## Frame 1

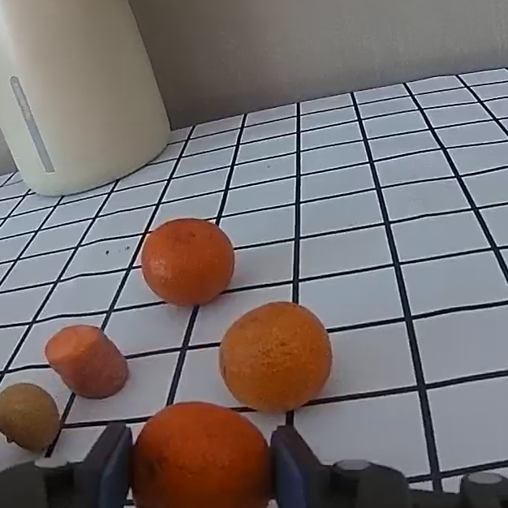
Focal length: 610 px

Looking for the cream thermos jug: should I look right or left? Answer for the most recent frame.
Left
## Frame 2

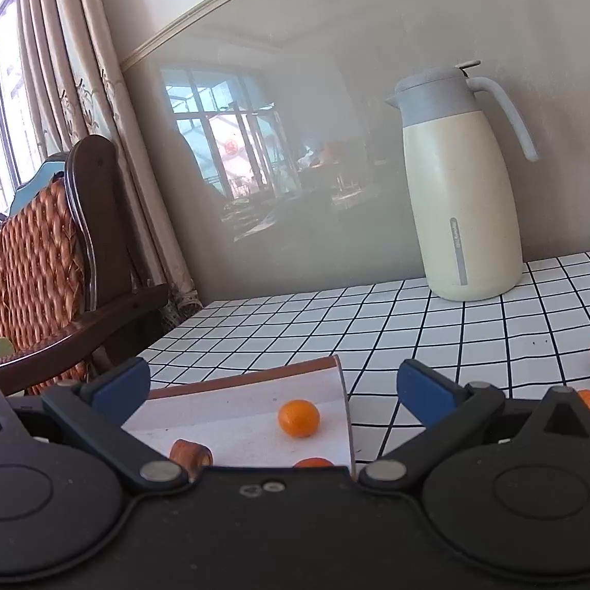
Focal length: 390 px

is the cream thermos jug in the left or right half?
Right
